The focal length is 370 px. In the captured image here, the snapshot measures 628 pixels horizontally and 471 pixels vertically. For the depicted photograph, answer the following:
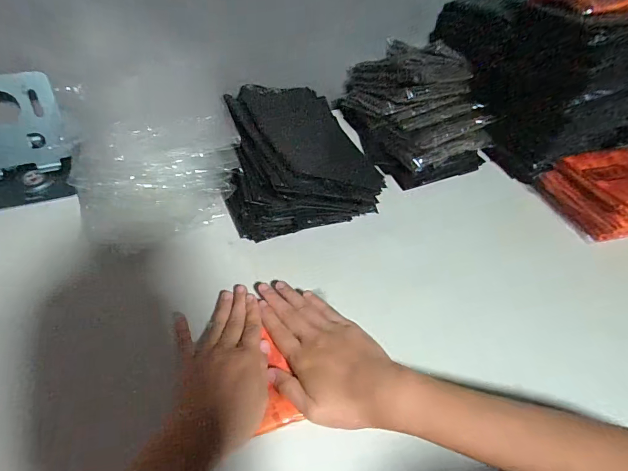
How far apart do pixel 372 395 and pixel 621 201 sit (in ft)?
1.379

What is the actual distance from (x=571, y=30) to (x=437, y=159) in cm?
21.6

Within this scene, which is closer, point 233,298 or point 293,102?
point 233,298

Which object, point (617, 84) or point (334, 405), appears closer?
point (334, 405)

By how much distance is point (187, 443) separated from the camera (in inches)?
13.32

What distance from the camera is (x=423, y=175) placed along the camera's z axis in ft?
1.959

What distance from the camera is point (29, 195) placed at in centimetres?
51.9

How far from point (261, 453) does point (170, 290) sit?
242mm

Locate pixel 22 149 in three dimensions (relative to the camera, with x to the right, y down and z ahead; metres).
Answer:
(-0.410, -0.121, 0.475)

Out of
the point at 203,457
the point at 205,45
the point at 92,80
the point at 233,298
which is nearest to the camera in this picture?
the point at 203,457

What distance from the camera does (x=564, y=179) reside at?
0.572 metres

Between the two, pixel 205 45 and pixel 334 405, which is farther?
pixel 205 45

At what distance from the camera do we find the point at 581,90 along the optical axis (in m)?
0.504

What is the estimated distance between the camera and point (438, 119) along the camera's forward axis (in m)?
0.584

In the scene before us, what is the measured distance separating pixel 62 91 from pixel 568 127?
0.696 meters

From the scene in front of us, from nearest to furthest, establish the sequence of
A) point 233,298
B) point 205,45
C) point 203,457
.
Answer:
1. point 203,457
2. point 233,298
3. point 205,45

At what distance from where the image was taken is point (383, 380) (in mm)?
338

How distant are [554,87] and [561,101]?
0.077 feet

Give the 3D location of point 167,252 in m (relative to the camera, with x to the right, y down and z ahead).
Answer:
(-0.205, 0.024, 0.492)

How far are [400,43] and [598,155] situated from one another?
1.139 ft

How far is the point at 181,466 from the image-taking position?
12.91 inches

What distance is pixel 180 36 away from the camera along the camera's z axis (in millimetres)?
530

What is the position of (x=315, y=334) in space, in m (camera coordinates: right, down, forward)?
(0.000, 0.106, 0.395)
